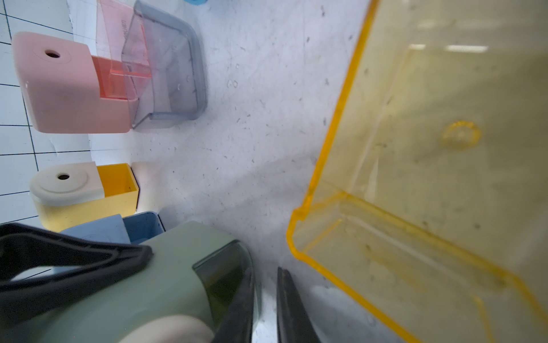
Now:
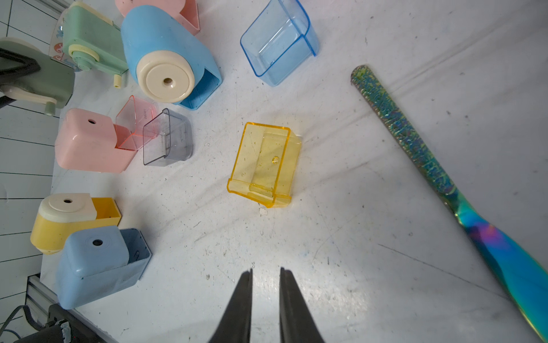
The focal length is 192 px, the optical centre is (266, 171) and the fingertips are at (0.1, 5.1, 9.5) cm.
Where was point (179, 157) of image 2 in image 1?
[186, 113]
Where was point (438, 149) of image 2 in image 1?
out of view
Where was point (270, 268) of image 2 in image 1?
out of view
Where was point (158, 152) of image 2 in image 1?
[149, 104]
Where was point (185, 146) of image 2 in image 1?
[193, 90]
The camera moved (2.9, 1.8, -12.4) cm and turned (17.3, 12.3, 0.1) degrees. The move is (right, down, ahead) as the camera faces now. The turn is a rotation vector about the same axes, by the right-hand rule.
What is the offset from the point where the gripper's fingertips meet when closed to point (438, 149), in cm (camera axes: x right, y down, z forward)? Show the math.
Match in image 1: out of view, so can't triangulate
Estimated depth ≈ 12.7 cm
Right of the camera = (x - centre x) × depth / focal length = (438 - 266) × 12.7 / 192 = 11.4 cm
Down from the camera = (y - centre y) × depth / focal length = (149 - 171) × 12.7 / 192 = -1.5 cm
Offset = (right, down, depth) - fingertips = (11.4, -1.5, 12.7) - (0.1, 5.1, 9.5) = (11.3, -6.6, 3.2) cm
Between the fingers? no
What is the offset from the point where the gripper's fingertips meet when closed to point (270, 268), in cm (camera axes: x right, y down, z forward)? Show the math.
Match in image 1: out of view, so can't triangulate
Estimated depth ≈ 17.6 cm
Right of the camera ≈ 0.4 cm
Down from the camera ≈ 8.3 cm
Offset = (right, down, depth) - fingertips = (0.4, 8.3, 17.6) - (0.1, 5.1, 9.5) = (0.3, 3.2, 8.1) cm
Between the fingers? no
